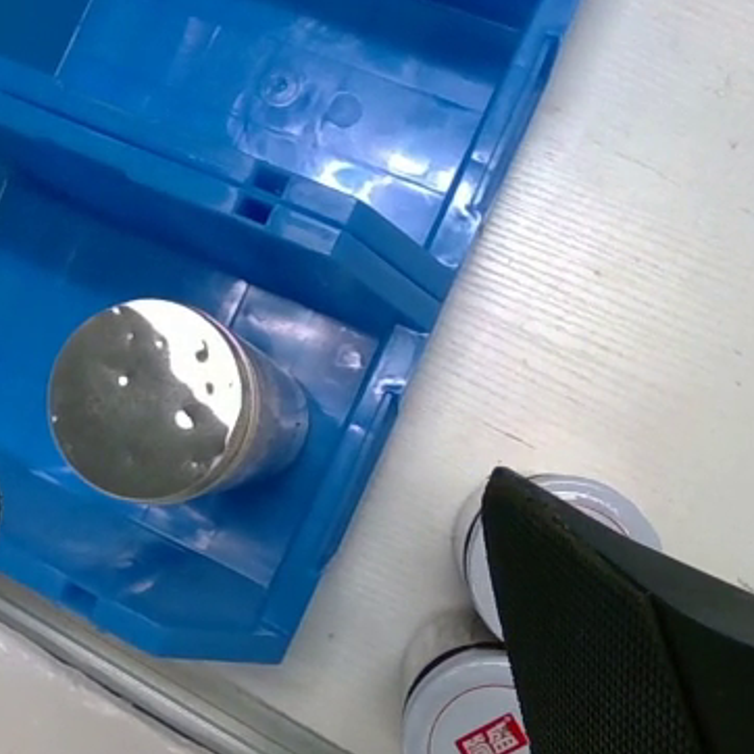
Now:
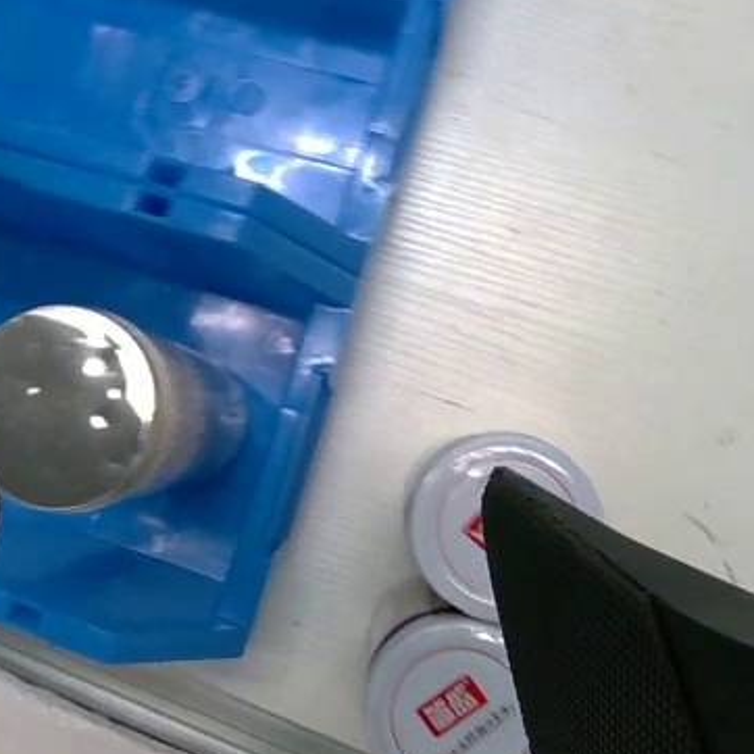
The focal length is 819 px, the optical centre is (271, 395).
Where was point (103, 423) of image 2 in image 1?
[188, 422]
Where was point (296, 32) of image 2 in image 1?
[401, 50]
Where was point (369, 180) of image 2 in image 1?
[463, 208]
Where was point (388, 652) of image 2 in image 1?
[431, 681]
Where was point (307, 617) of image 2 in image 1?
[343, 632]
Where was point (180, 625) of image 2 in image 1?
[226, 626]
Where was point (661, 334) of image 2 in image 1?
[734, 394]
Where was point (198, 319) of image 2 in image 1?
[269, 323]
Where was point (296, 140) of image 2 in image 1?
[388, 157]
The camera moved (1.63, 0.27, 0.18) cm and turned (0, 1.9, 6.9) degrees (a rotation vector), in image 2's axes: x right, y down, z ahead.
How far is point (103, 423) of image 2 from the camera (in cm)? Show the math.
Same point in image 1: (188, 422)
Lens distortion: small
Corrected for the turn = (188, 422) rotated by (0, -1.9, -6.9) degrees = (164, 434)
Shift in x = 164 - 103 = 61 px
Pixels from centre = 164 - 271 = -107 px
Depth = (focal length × move right - pixels from centre × move ahead) / shift = (819 × 1.63 - (-107) × 0.18) / 61 = (1334.97 - (-19.26)) / 61 = 1354.23 / 61 = 22.2 cm
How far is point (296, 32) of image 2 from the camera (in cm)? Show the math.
Same point in image 1: (401, 50)
Lens distortion: small
Corrected for the turn = (401, 50) rotated by (0, -1.9, -6.9) degrees = (331, 40)
Shift in x = 331 - 296 = 35 px
Pixels from centre = 331 - 271 = 60 px
Depth = (focal length × move right - pixels from centre × move ahead) / shift = (819 × 1.63 - 60 × 0.18) / 35 = (1334.97 - 10.8) / 35 = 1324.17 / 35 = 37.8 cm
